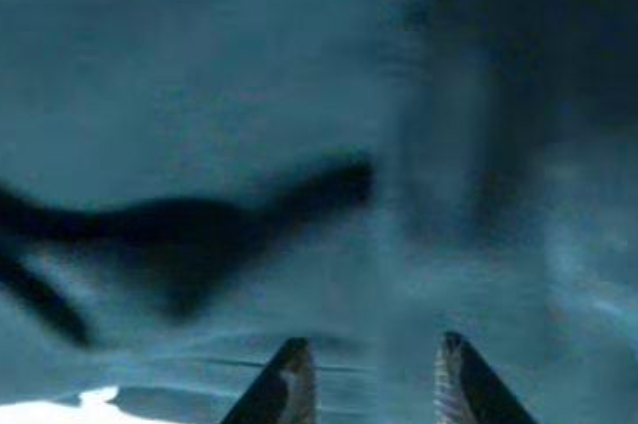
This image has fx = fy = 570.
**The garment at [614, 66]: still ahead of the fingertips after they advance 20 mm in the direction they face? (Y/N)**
Y

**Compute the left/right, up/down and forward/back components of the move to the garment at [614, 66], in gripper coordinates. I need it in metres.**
It's 0.047 m to the right, 0.045 m up and 0.038 m forward.

